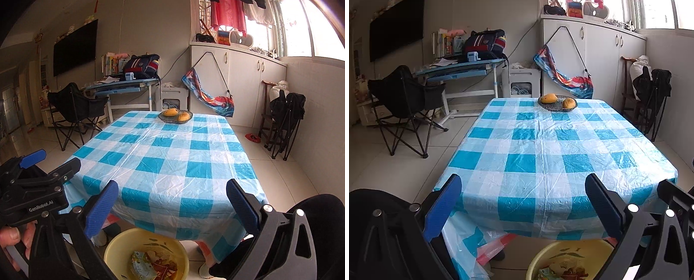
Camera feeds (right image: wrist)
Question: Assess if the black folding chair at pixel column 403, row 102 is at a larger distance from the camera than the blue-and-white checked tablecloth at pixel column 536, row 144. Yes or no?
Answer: Yes

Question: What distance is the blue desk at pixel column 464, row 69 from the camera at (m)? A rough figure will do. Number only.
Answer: 1.11

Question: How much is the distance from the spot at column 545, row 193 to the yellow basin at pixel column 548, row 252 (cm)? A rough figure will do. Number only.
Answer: 20

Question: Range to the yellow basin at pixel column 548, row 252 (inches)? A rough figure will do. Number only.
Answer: 11

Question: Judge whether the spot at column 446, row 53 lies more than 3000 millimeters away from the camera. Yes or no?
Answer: No

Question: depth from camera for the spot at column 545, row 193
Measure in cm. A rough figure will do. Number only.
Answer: 22

